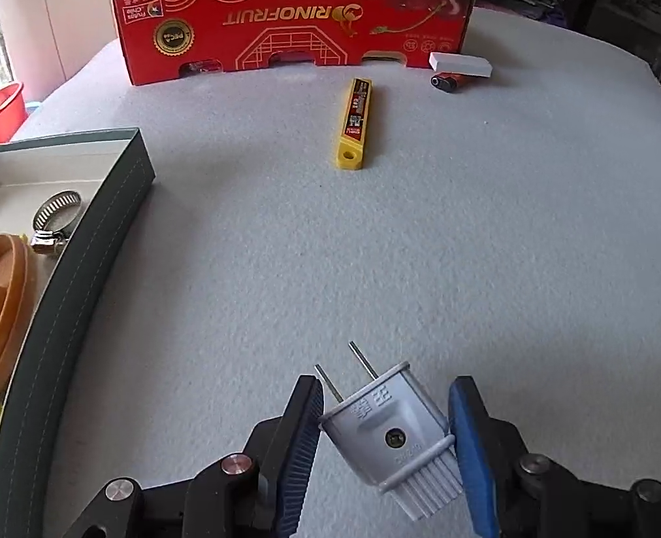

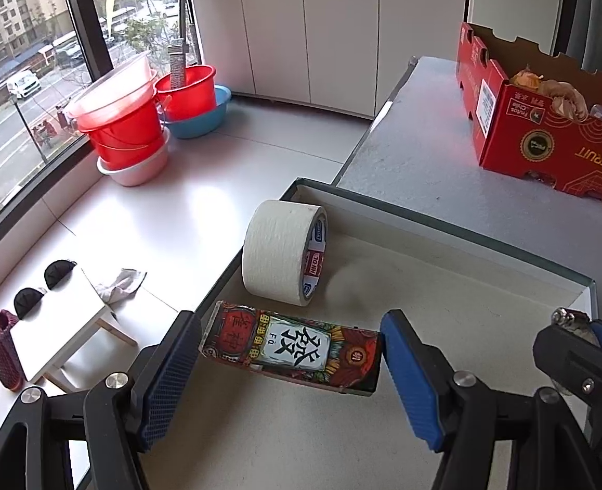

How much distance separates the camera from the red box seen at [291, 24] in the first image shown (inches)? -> 10.7 inches
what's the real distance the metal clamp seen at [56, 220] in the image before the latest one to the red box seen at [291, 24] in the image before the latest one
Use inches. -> 8.6 inches
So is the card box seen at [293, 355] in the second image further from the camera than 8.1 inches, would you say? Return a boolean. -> false
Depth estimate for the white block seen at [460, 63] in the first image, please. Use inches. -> 11.1 inches
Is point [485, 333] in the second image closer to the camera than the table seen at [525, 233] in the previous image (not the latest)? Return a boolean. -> true
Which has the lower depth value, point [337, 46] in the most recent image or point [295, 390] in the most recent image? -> point [295, 390] in the most recent image
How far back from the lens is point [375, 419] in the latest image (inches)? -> 5.3 inches
